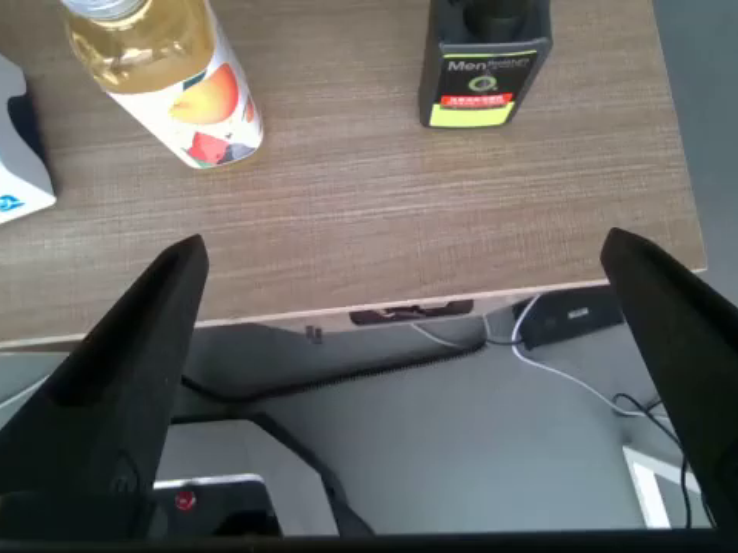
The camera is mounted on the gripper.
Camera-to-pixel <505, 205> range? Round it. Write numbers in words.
thirty-five centimetres

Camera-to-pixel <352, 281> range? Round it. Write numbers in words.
thirty-four centimetres

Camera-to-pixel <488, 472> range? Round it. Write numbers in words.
one hundred two centimetres

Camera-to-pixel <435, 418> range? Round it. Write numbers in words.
one hundred four centimetres

